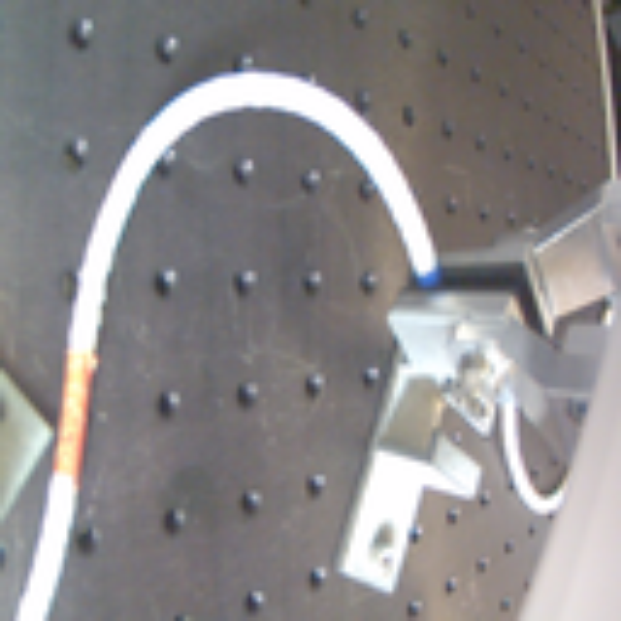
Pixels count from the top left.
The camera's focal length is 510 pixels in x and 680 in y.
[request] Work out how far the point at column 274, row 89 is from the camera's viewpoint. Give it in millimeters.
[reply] approximately 129 mm
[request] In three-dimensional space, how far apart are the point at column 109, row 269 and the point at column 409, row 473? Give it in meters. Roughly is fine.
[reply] approximately 0.11 m
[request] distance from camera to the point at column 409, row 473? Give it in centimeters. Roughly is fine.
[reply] approximately 17 cm
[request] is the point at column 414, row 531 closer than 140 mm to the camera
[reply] no
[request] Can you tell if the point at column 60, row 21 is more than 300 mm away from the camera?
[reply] no
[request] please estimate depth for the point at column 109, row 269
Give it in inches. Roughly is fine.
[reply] approximately 5 in
